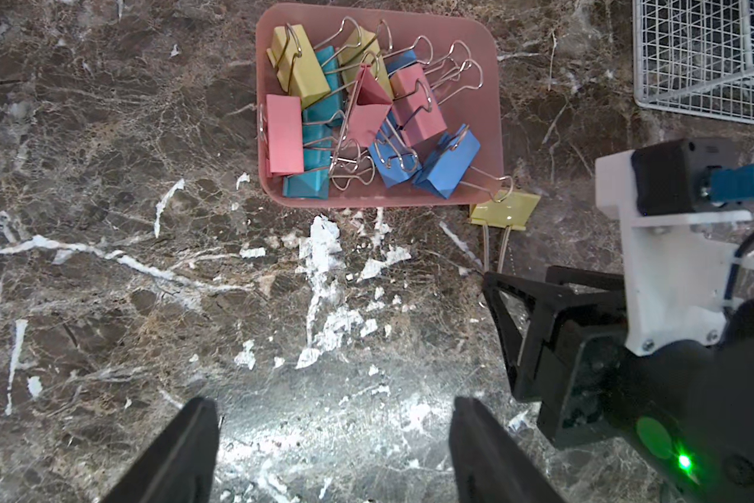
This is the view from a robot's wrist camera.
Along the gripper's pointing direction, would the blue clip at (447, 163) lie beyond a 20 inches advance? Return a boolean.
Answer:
false
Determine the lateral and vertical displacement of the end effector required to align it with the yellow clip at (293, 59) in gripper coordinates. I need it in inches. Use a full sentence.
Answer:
The alignment correction needed for the yellow clip at (293, 59) in the gripper's own frame is 1.1 inches left and 1.6 inches up.
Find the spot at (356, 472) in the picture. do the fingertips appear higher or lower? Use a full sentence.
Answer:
In the picture, the fingertips appear higher than the spot at (356, 472).
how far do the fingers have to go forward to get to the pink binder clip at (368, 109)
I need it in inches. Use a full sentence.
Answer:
In the gripper's forward direction, the gap from the tips to the pink binder clip at (368, 109) measures 8.4 inches.
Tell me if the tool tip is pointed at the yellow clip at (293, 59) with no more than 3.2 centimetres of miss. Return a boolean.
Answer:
false
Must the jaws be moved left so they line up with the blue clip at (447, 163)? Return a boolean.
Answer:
false
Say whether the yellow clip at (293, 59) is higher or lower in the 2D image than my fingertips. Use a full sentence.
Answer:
In the 2D image, the yellow clip at (293, 59) appears higher than the fingertips.
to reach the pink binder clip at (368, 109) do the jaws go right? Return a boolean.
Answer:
true
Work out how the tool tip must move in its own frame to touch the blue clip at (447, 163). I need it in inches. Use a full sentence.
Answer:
The hand-frame displacement from the fingertips to the blue clip at (447, 163) is 3.3 inches right, 1.1 inches down and 8.4 inches forward.
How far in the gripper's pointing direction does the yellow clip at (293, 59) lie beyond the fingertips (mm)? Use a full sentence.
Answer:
The fingertips would draw level with the yellow clip at (293, 59) after a forward move of 225 millimetres.
